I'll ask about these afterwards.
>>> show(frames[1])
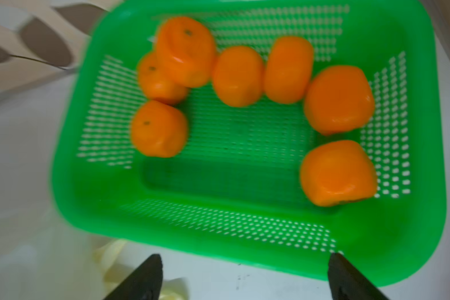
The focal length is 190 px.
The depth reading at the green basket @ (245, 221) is 225 millimetres.
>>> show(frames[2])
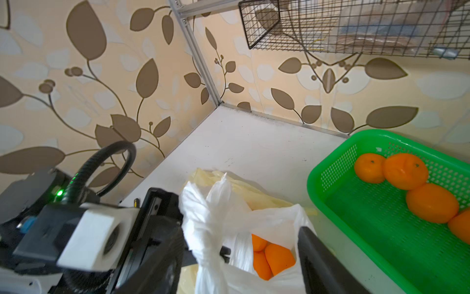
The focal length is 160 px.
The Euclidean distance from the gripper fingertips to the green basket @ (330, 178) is 425 millimetres.
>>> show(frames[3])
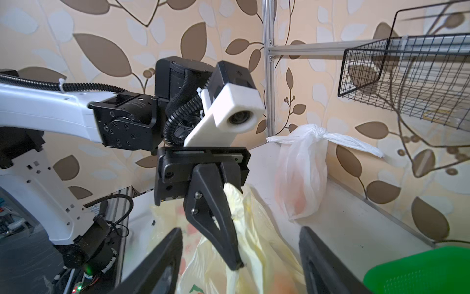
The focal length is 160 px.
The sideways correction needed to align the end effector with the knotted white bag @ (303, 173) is 177 millimetres right.
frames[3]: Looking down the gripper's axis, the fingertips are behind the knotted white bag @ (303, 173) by 319 millimetres.
